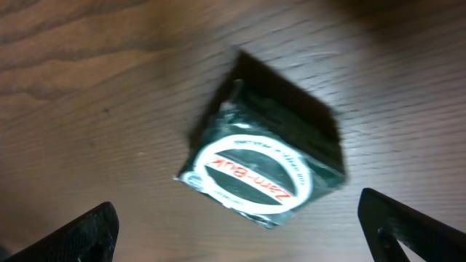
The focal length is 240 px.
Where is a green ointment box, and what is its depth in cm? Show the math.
Pixel: (264, 164)
Edges: (206, 128), (320, 196)
Size in pixels = sqrt((320 - 206)**2 + (196 - 128)**2) = 133 px
Real size ~ 6.0 cm
Distance from the camera = focal length * real size / size in pixels = 240 * 6.0 / 133 = 10.8 cm
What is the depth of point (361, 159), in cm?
12.2
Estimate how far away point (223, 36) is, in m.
0.101
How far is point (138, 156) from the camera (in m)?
0.160
